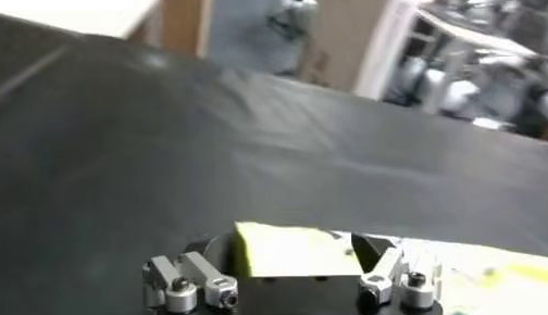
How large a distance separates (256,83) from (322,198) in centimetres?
24.0

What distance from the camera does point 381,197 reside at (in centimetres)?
39.4

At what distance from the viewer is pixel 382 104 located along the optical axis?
60.6 centimetres

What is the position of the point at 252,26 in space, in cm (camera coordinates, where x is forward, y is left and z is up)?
(350.5, 20.8, 128.4)

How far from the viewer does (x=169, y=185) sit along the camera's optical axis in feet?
1.041

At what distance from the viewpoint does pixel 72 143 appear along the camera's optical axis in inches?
12.77

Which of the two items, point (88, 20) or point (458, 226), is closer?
point (458, 226)

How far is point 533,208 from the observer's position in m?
0.472

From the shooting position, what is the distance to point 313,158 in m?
0.419

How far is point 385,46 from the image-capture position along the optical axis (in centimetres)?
120.2

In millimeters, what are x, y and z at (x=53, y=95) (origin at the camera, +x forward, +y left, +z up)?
(374, 233, 66)

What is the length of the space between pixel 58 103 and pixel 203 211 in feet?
0.657

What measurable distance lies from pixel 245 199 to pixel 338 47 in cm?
109.8

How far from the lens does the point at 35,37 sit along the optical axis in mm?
462

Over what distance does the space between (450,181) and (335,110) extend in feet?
0.615

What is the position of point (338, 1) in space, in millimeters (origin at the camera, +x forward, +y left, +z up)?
(1326, -241, 579)

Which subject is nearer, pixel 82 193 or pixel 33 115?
pixel 82 193

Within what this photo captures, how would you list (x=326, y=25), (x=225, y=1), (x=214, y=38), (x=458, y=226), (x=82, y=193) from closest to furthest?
1. (x=82, y=193)
2. (x=458, y=226)
3. (x=326, y=25)
4. (x=214, y=38)
5. (x=225, y=1)

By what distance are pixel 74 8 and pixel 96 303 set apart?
1.857 ft

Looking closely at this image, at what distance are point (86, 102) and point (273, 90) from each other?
0.830 ft

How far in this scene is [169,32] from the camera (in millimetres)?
1026

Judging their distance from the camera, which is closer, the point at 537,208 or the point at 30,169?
the point at 30,169

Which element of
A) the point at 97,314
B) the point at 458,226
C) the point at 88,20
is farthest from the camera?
the point at 88,20
